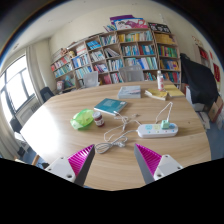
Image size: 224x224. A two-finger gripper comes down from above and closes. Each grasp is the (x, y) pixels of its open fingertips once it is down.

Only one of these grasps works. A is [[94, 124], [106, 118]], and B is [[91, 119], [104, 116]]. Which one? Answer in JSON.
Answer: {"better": "B", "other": "misses"}

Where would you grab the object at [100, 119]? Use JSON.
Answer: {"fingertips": [[92, 120], [103, 115]]}

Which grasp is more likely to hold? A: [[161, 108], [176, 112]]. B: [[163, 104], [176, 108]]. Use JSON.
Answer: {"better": "A", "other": "slips"}

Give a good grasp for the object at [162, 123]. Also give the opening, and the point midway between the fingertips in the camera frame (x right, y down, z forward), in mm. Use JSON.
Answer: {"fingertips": [[163, 115], [174, 110]], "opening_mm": 73, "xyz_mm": [254, 5, 332]}

